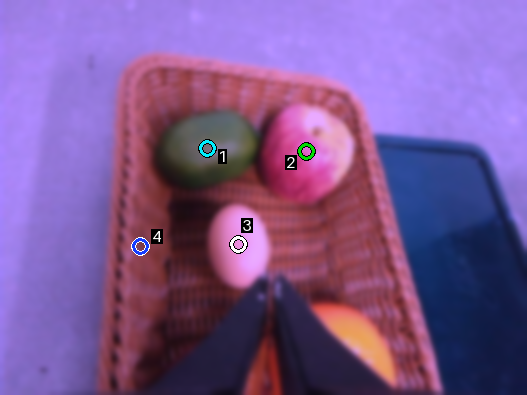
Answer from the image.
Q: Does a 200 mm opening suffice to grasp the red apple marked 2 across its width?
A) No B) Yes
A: B) Yes
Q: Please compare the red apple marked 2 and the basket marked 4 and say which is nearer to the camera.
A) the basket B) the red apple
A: A) the basket
